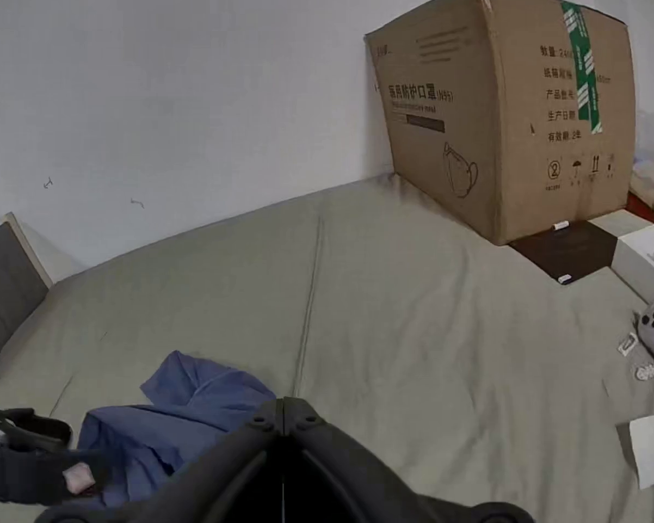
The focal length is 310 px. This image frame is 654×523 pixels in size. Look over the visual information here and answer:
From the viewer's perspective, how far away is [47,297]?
86.0 centimetres

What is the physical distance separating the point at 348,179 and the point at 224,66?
568 millimetres

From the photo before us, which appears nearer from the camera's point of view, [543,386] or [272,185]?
[543,386]

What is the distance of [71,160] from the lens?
0.81 meters

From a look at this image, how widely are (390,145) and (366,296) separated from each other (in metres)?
0.71

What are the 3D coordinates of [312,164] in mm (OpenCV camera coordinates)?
(-43, -333, 1026)

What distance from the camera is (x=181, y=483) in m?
0.05

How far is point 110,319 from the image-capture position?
618 millimetres

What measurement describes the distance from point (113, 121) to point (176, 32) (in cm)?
36.0

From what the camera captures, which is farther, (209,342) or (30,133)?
(30,133)

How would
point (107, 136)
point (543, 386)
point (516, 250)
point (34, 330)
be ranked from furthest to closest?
point (107, 136), point (34, 330), point (516, 250), point (543, 386)

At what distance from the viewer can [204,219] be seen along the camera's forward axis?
1035 millimetres

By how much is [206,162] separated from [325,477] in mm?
1041

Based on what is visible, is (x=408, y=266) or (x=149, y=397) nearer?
(x=149, y=397)

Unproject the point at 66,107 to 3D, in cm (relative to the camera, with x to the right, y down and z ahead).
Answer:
(-86.6, -55.6, 71.5)

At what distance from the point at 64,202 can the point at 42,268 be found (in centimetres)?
35.0

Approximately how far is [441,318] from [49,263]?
4.711 ft

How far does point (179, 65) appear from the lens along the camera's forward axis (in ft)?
2.54

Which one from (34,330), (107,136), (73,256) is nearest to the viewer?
(34,330)

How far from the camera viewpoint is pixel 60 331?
2.033ft

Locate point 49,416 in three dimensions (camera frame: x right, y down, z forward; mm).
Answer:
(-509, 292, 363)

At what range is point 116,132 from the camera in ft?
2.68

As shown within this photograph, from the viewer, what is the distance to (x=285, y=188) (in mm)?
1045
